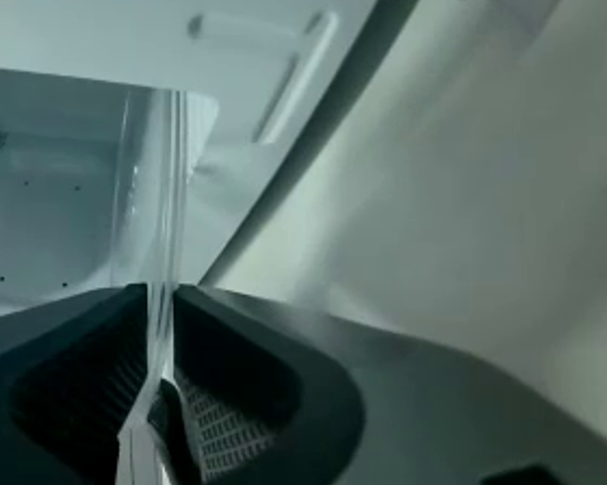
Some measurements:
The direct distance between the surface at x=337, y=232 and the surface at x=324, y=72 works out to fifty-eight millimetres.
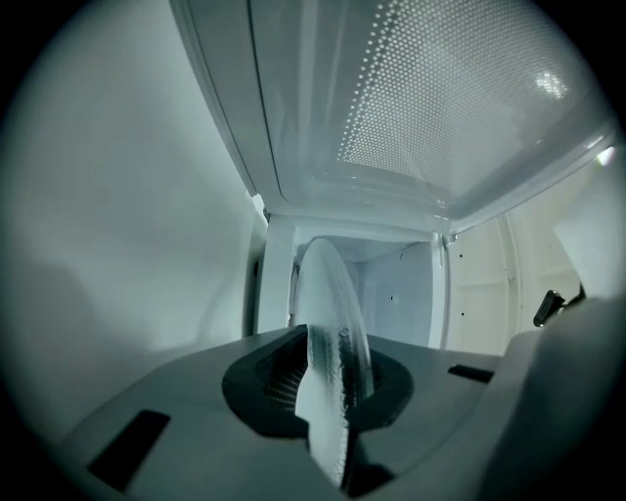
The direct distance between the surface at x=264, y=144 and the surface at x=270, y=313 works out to one hundred thirty-seven millimetres.
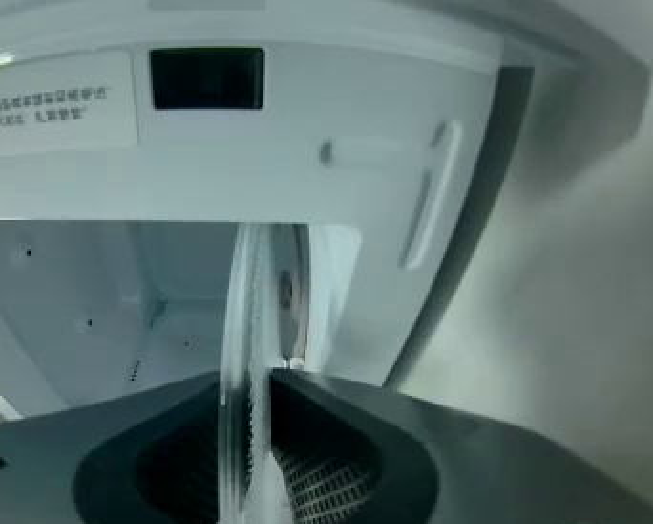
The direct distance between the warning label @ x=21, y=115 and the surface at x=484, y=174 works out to one hundred thirty-one millimetres.
